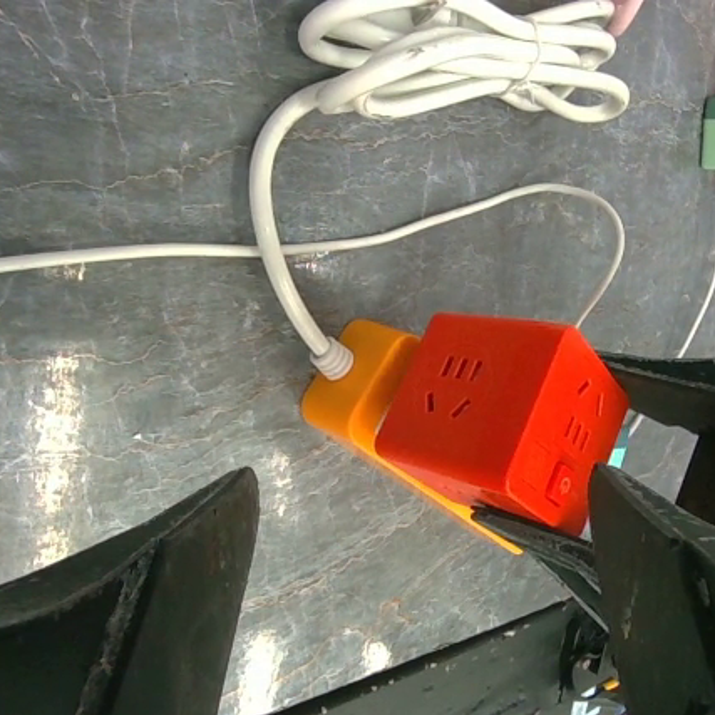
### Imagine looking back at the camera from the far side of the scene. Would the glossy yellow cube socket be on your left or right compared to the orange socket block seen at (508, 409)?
right

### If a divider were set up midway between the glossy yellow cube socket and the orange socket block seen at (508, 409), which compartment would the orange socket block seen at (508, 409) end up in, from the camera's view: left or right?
right

